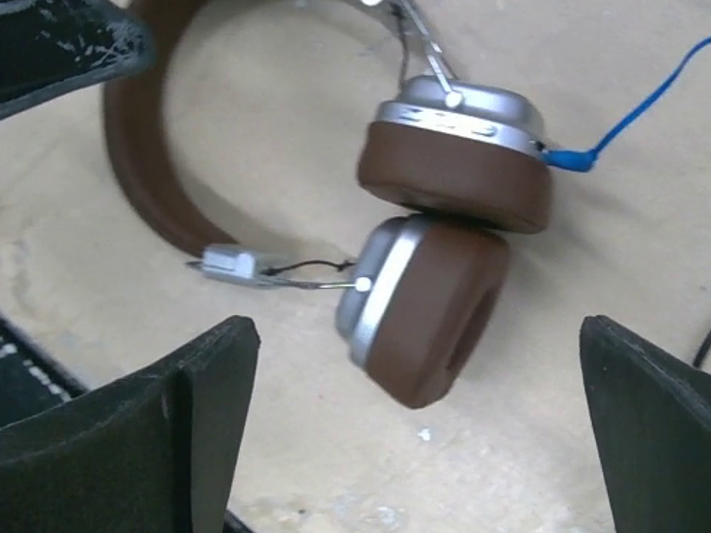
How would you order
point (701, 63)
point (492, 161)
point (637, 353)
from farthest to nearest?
point (701, 63) > point (492, 161) > point (637, 353)

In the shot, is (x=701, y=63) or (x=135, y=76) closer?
(x=701, y=63)

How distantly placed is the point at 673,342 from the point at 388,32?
187 millimetres

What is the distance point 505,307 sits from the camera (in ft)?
0.913

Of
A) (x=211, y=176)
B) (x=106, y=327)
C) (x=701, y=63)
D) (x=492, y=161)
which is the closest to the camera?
(x=492, y=161)

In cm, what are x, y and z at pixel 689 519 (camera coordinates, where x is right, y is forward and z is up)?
(4.9, 8.7, -3.7)

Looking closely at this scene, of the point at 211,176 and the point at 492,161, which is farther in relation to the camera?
the point at 211,176

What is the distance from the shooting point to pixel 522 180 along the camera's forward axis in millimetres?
210

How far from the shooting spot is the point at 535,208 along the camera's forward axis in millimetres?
214

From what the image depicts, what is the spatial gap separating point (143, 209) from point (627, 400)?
0.239 m

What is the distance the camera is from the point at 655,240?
25.8 centimetres

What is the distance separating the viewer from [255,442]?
32.0 cm

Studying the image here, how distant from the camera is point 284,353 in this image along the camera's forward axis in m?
0.313

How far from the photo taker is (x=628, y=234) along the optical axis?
26.1 centimetres

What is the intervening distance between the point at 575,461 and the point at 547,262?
90 mm

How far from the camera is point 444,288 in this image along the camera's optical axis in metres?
0.218

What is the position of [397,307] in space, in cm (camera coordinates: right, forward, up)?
(1.5, 22.3, -1.4)

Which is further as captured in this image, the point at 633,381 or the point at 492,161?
the point at 492,161

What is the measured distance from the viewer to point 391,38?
0.288 metres

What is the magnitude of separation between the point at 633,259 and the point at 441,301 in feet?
0.329

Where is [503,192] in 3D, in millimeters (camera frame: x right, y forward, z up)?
(50, 209, 25)

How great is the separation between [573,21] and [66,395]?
0.312 meters

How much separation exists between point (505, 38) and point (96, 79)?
0.170 m
